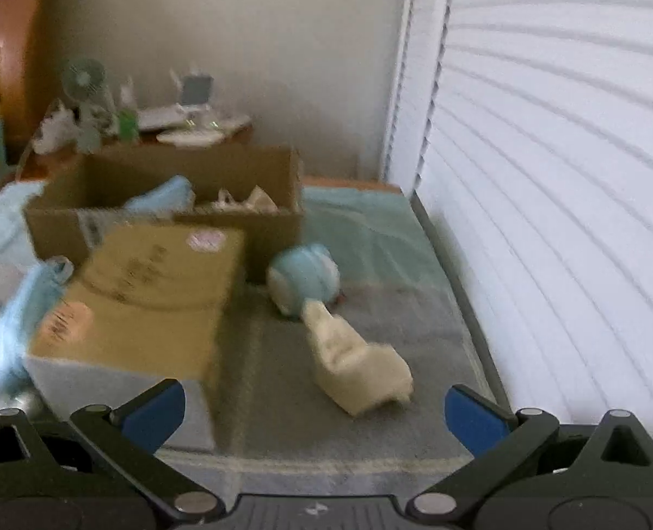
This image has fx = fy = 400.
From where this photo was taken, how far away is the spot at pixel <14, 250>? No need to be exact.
326 millimeters

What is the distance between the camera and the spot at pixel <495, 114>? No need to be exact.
299 millimeters

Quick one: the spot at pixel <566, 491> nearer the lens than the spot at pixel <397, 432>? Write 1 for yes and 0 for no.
1

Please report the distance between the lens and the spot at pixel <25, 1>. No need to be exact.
606 millimeters

